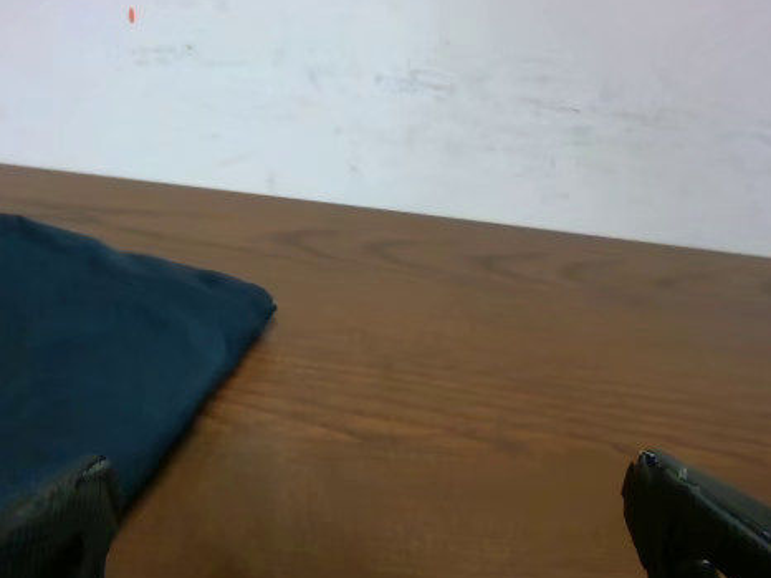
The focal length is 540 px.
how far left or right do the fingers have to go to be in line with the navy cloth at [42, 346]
Maybe 7.7 inches to the left.
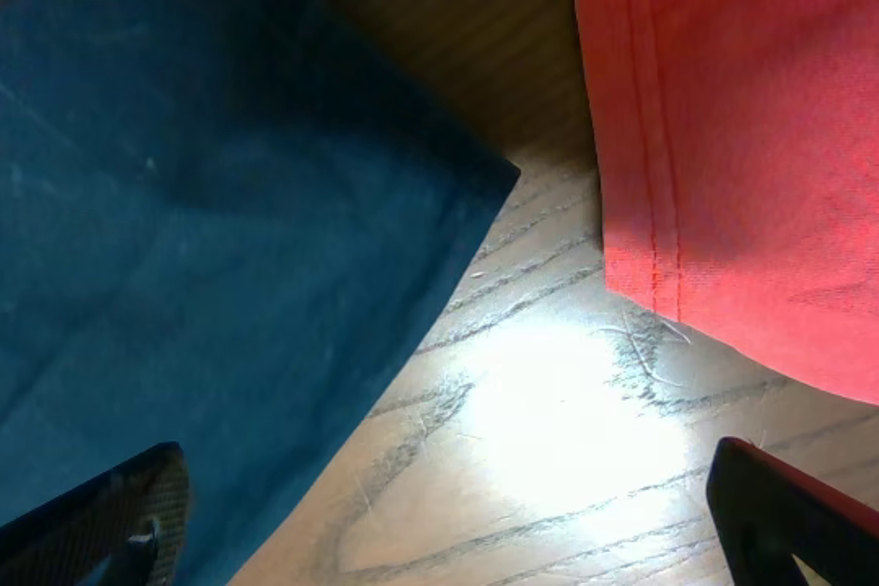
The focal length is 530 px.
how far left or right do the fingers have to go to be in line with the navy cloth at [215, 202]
Maybe 2.9 inches to the left.
